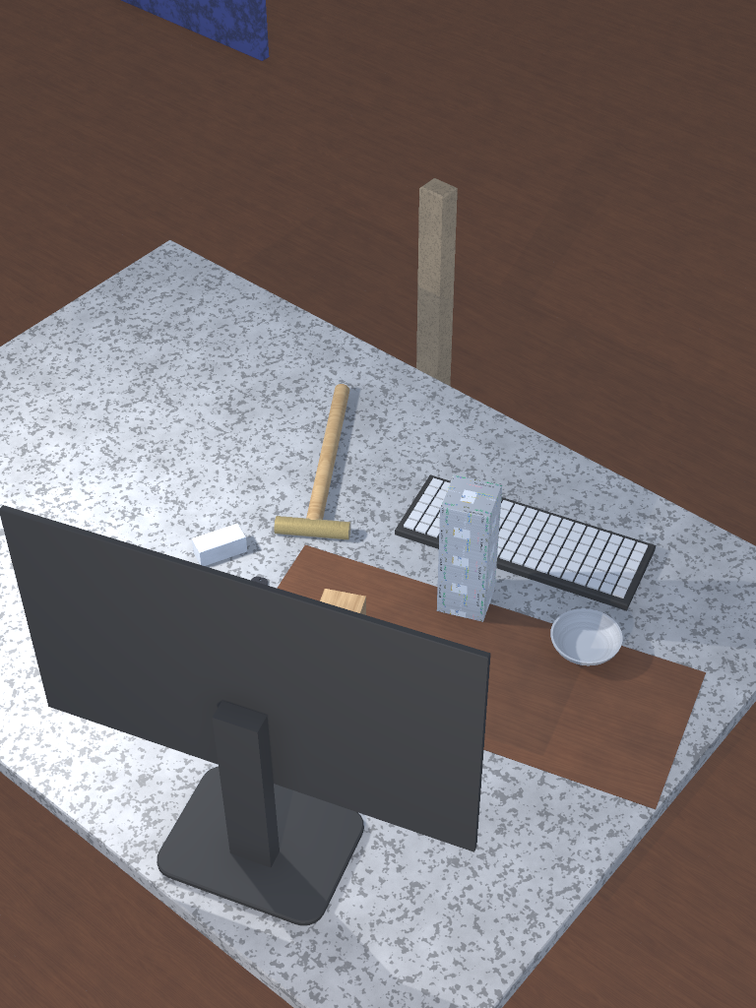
Out of the monitor located at <257, 710> and the spot at pixel <550, 285>, the one further from the camera is the spot at pixel <550, 285>.
The image puts the block located at <220, 544> at a depth of 7 feet.
The distance between the lens and the box located at <468, 547> is 7 feet.
Relative to the camera, the bowl located at <586, 636> sits at a depth of 7 feet.
Measured point to point, the spot at pixel <185, 841> and the bowl located at <586, 636> are 2 feet apart.
The Euclidean distance from the spot at pixel <335, 787> to the block located at <220, 544> measures 2 feet.
Looking through the camera, the spot at pixel <185, 841> is about 6 feet away.
Along the camera's viewing axis, the spot at pixel <491, 506> is 7 feet out.
